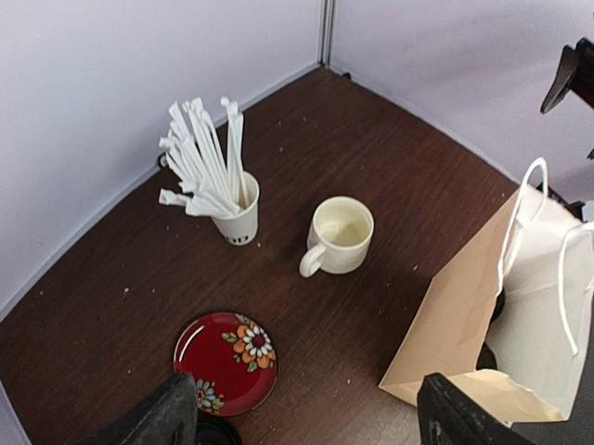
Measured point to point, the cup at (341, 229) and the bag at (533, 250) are 30.2 centimetres apart.
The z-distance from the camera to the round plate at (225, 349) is 43.5 centimetres.
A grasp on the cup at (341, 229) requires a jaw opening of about 8.9 centimetres.
